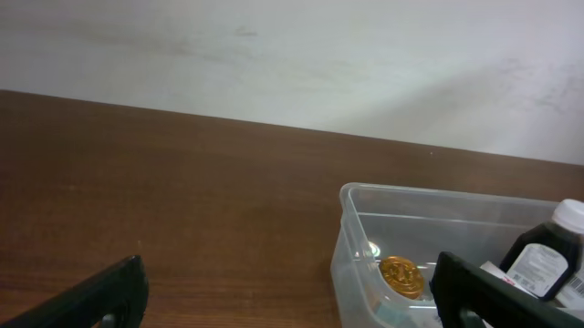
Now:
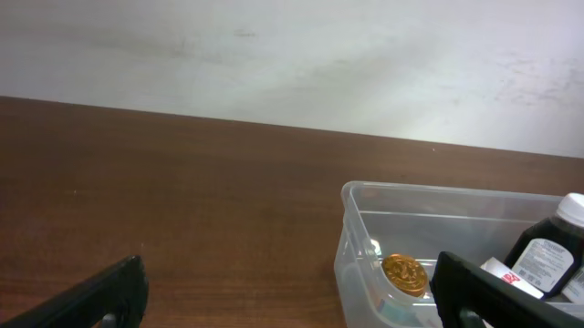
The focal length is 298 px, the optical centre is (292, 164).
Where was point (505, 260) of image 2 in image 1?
[500, 264]
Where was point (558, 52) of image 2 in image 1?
[557, 59]
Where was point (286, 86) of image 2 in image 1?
[286, 86]
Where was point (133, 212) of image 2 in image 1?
[131, 209]
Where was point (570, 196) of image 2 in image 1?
[566, 202]
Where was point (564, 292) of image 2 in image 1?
[557, 297]
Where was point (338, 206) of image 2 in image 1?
[335, 207]
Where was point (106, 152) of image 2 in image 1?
[104, 148]
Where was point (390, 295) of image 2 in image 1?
[386, 297]
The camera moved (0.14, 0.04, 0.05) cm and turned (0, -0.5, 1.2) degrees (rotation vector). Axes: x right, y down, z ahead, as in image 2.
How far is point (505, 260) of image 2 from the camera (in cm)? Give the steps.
In image 1: (500, 264)
Lens distortion: small
Without the rotation = (500, 264) rotated by (0, 0.5, -1.2) degrees = (506, 260)
Shift in x = 506 - 505 = 1 px, too small to triangulate
Depth by eye ≈ 34.1 cm
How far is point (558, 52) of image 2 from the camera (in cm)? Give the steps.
In image 1: (557, 59)
Lens distortion: small
Without the rotation = (557, 59) rotated by (0, 0.5, -1.2) degrees = (559, 53)
Shift in x = 559 - 558 = 1 px, too small to triangulate
Depth by eye ≈ 59.2 cm
